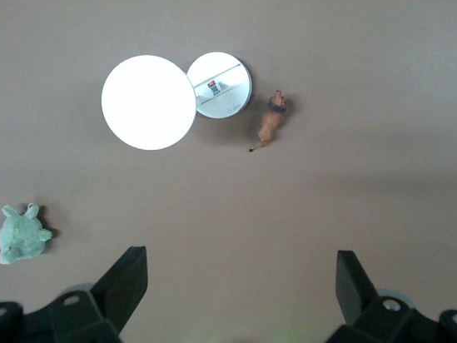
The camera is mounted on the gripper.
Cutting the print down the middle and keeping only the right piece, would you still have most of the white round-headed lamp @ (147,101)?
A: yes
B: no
B
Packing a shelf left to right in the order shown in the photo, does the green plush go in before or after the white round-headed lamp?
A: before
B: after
A
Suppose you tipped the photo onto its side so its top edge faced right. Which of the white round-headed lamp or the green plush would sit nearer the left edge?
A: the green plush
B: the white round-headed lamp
A
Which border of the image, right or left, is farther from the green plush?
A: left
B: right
B
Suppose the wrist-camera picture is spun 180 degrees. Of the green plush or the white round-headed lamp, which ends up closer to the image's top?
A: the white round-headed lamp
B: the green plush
B
